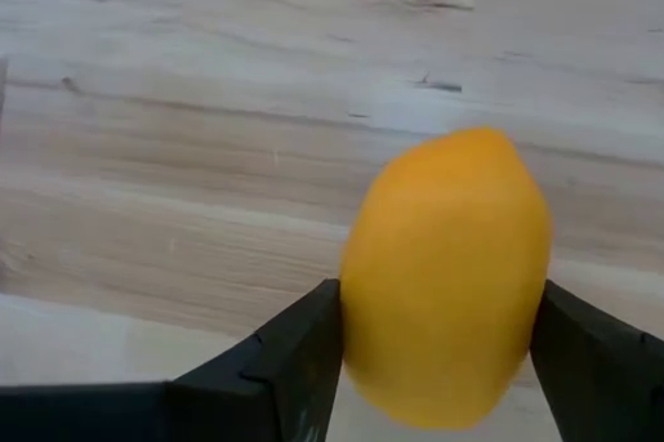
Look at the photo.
Fingertips to the fruit, what's the distance? Roughly is fine. Tell me briefly. -> Straight-line range from the fingertips to the fruit: 2 centimeters.
